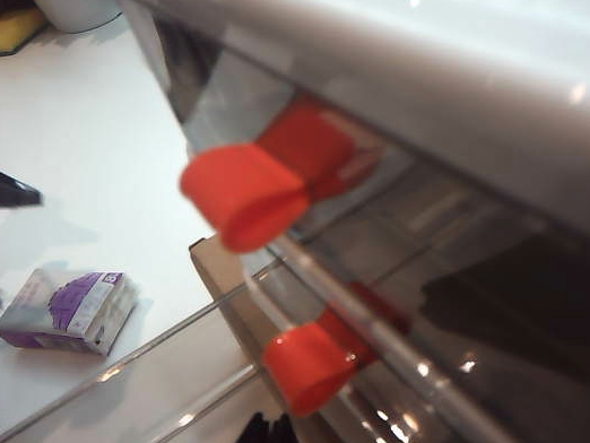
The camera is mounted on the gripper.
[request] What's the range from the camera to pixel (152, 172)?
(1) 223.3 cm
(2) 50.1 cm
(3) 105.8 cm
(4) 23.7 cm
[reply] (2)
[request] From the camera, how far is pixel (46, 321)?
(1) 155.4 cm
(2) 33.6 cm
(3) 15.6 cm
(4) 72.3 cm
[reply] (2)
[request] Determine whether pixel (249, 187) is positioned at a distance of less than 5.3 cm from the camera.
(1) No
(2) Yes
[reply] (1)
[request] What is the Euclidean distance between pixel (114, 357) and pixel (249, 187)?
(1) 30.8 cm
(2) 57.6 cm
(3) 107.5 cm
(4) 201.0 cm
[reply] (1)
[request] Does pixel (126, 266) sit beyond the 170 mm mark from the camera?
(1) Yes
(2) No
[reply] (1)
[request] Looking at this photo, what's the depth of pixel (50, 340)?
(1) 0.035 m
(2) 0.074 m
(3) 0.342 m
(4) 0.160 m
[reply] (3)
